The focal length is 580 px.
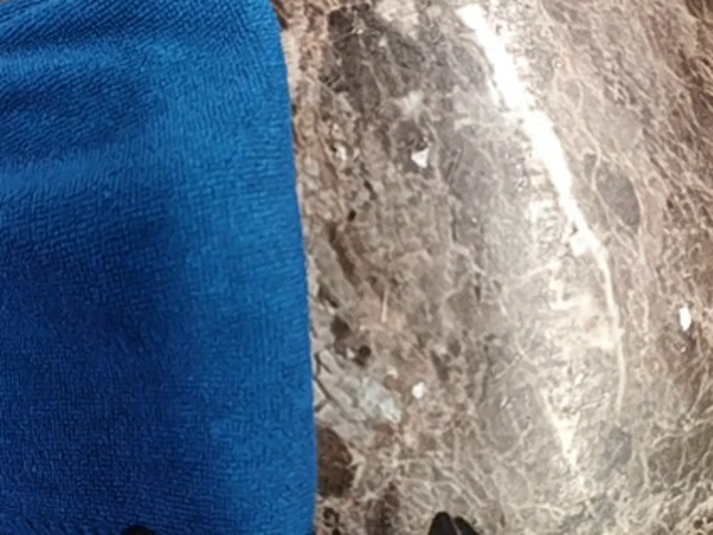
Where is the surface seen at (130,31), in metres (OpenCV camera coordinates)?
(-0.044, -0.047, 0.102)

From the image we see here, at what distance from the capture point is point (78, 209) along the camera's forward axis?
104 mm

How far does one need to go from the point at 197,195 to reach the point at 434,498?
0.264ft

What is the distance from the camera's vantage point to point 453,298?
0.383 feet

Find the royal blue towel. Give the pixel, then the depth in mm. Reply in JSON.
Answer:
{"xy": [12, 259], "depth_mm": 104}

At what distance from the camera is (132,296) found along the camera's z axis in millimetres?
105

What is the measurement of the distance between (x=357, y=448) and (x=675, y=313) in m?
0.077

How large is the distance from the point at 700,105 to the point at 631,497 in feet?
0.300

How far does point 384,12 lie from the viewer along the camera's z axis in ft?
0.374

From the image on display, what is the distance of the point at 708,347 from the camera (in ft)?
0.387

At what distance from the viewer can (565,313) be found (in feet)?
0.385

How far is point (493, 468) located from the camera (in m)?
0.118

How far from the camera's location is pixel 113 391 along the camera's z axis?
108 mm

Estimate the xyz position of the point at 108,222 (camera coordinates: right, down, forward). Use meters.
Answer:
(-0.048, -0.008, 0.104)

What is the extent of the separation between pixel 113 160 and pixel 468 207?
71 mm
